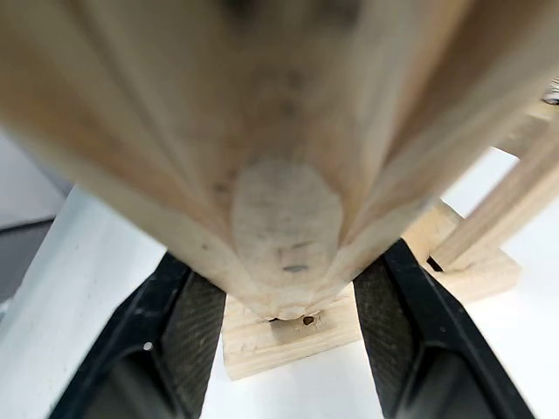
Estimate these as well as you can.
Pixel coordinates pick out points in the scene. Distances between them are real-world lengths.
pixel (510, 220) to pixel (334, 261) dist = 0.155 m
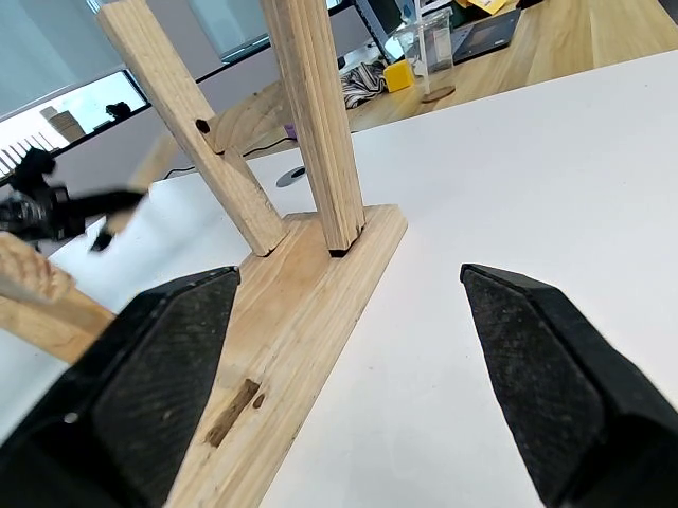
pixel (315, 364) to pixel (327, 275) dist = 0.070 m
